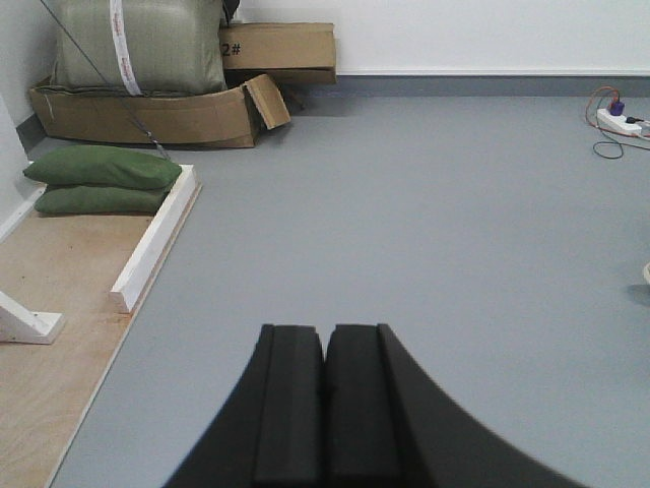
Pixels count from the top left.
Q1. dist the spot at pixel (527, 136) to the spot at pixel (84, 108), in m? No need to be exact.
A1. 1.8 m.

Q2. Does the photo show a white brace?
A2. Yes.

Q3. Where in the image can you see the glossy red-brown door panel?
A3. No glossy red-brown door panel visible.

